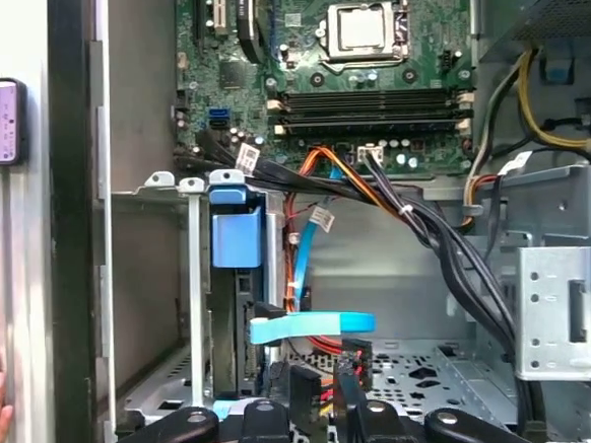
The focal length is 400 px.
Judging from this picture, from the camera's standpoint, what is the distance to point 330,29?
32.8 centimetres

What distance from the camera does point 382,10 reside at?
32.6 cm

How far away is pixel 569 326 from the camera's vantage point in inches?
7.14

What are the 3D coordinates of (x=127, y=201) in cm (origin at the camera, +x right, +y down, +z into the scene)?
(-10.9, -1.3, 25.8)

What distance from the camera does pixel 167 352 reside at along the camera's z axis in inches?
12.14

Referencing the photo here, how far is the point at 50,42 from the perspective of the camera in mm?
184

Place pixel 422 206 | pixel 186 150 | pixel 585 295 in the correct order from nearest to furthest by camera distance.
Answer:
pixel 585 295 → pixel 422 206 → pixel 186 150

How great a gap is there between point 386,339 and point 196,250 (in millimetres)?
215

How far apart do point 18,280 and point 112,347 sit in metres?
0.253

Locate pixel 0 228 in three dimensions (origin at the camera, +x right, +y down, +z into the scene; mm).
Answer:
(-281, 7, 373)

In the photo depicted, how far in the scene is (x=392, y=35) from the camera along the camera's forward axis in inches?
12.78

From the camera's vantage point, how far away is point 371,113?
1.075ft

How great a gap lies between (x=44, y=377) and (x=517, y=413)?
394mm

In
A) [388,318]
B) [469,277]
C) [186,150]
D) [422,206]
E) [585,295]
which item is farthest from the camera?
[388,318]

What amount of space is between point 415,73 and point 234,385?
0.272 meters

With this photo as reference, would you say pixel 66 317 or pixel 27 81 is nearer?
pixel 66 317

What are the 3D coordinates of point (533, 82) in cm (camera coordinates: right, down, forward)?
(19.6, -11.5, 33.1)

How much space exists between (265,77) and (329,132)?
0.244 feet

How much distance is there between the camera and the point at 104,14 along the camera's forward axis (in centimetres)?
18.9

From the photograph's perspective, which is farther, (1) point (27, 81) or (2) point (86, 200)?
(1) point (27, 81)

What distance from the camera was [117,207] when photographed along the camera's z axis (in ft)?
0.807

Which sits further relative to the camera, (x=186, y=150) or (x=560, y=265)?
(x=186, y=150)

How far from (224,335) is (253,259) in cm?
4.2
